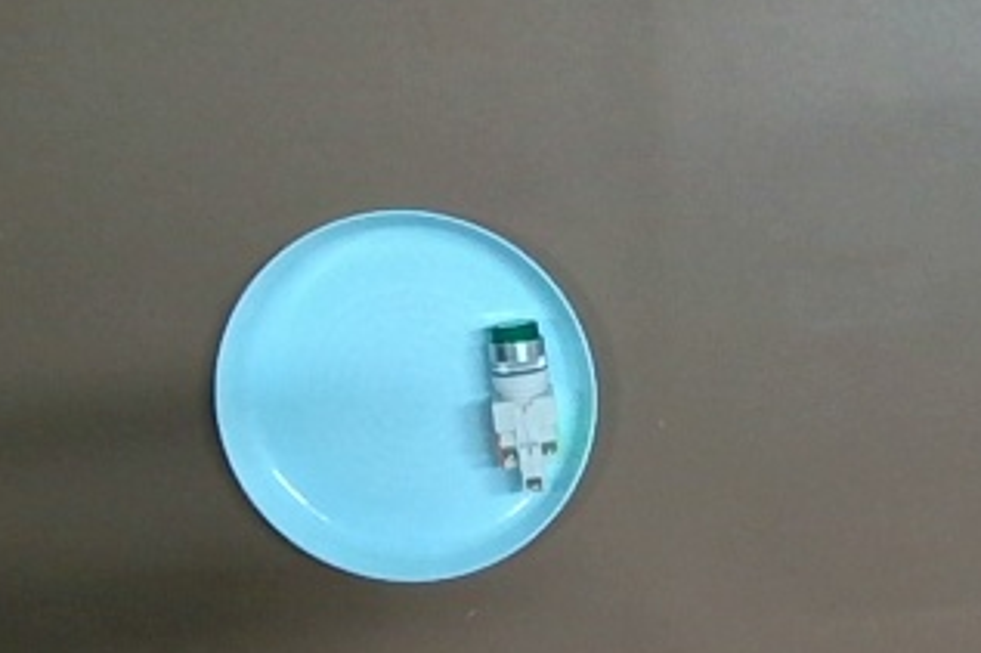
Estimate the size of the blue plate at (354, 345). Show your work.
Actual size ≈ 18.5 cm
Edges: (215, 396), (595, 396)
Apparent size = 595 - 215 = 380 px
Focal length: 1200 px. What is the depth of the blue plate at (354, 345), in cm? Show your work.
Distance = focal length * actual size / apparent size = 1200 * 18.5 / 380 = 58.4 cm
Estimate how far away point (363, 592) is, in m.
0.618
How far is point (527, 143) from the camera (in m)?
0.578
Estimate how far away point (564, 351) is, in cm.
58.8
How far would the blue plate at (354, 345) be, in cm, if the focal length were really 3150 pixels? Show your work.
Distance = focal length * actual size / apparent size = 3150 * 18.5 / 380 = 153.4 cm
